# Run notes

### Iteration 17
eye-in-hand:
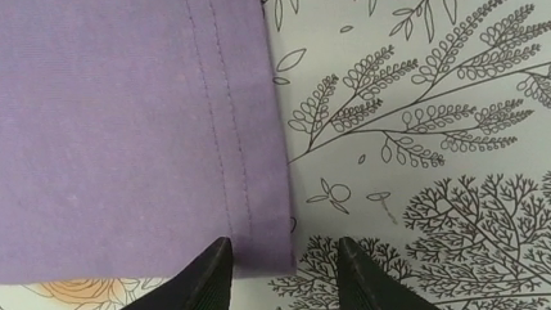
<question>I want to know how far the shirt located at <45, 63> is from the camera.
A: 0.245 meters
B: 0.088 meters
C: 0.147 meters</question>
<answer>C</answer>

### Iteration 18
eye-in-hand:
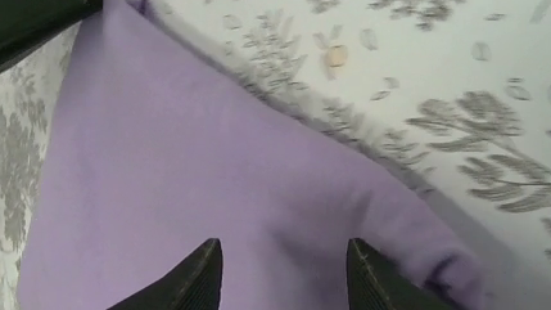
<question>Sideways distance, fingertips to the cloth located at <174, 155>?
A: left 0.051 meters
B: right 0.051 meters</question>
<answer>A</answer>
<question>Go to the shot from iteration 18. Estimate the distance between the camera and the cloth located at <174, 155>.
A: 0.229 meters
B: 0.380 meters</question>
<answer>A</answer>
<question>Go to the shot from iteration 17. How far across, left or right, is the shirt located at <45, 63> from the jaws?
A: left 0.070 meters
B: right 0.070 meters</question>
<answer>A</answer>
